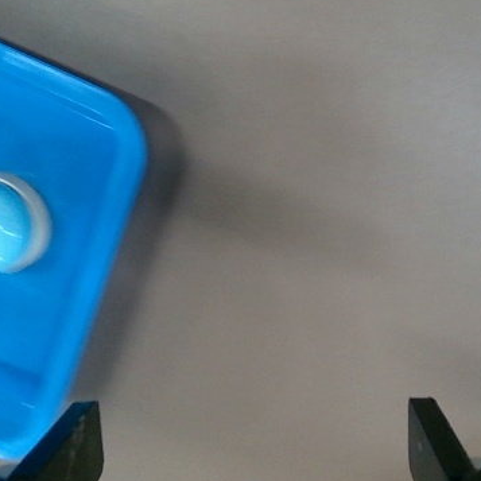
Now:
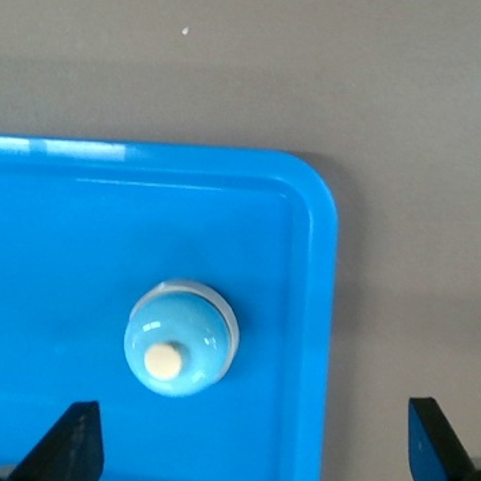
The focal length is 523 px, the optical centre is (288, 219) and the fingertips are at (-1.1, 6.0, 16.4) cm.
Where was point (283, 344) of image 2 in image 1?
[78, 259]
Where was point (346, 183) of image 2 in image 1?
[170, 139]
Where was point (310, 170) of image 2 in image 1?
[135, 123]
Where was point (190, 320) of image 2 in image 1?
out of view
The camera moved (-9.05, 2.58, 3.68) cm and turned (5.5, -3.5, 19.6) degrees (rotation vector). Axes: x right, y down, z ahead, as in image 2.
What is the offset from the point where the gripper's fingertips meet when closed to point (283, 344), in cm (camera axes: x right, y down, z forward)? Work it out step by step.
Match in image 1: (78, 259)
Lens distortion: small
With the camera's turn undone = (78, 259) rotated by (-5.5, 3.5, -19.6) degrees = (144, 371)
Parallax in x = 144 - 283 = -139 px
Pixels from centre = 144 - 288 = -144 px
Depth = (focal length * move right - pixels from centre * move ahead) / parallax = (523 * (-9.05) - (-144) * 3.68) / (-139) = (-4733.15 - (-529.92)) / (-139) = -4203.23 / (-139) = 30.2 cm
Right of the camera = (x - centre x) * depth / focal length = (283 - 288) * 30.2 / 523 = -0.3 cm
Down from the camera = (y - centre y) * depth / focal length = (344 - 219) * 30.2 / 523 = 7.2 cm
From the fingertips = (right, down, depth) - fingertips = (-0.3, 7.2, 30.2) - (-1.1, 6.0, 16.4) = (0.8, 1.2, 13.8) cm
Is that point where the fingertips would close? no
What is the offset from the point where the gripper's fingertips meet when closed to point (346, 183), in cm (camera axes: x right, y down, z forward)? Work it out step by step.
Match in image 1: (170, 139)
Lens distortion: small
With the camera's turn undone = (170, 139) rotated by (-5.5, 3.5, -19.6) degrees = (192, 227)
Parallax in x = 192 - 346 = -154 px
Pixels from centre = 192 - 288 = -96 px
Depth = (focal length * move right - pixels from centre * move ahead) / parallax = (523 * (-9.05) - (-96) * 3.68) / (-154) = (-4733.15 - (-353.28)) / (-154) = -4379.87 / (-154) = 28.4 cm
Right of the camera = (x - centre x) * depth / focal length = (346 - 288) * 28.4 / 523 = 3.1 cm
Down from the camera = (y - centre y) * depth / focal length = (183 - 219) * 28.4 / 523 = -2.0 cm
From the fingertips = (right, down, depth) - fingertips = (3.1, -2.0, 28.4) - (-1.1, 6.0, 16.4) = (4.2, -8.0, 12.0) cm
Is that point where the fingertips would close? no
